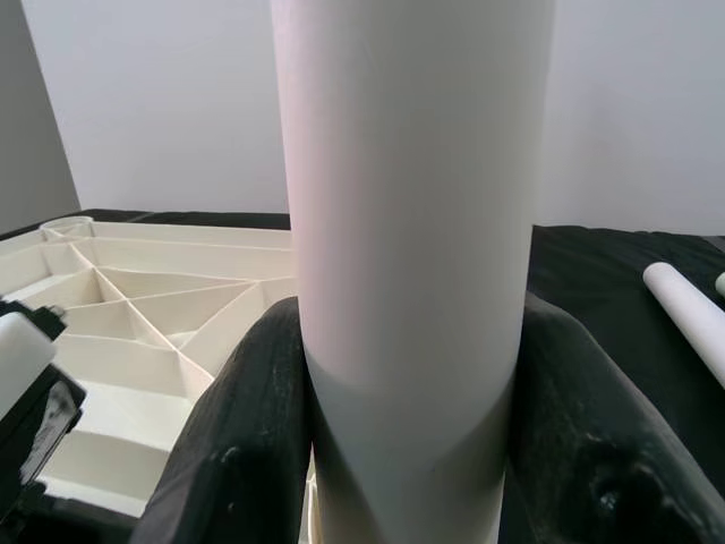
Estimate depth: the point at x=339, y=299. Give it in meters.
0.06

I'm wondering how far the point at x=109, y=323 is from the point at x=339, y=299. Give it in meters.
0.29

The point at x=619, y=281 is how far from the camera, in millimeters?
413

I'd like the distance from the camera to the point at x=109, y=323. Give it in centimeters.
30

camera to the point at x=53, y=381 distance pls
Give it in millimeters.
98

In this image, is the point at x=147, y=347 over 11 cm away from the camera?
Yes

